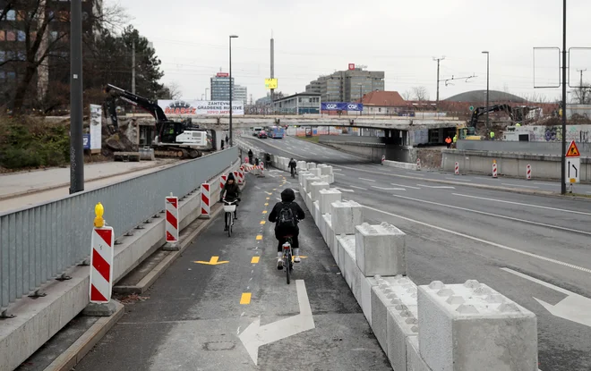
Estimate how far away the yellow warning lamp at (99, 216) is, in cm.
888.7
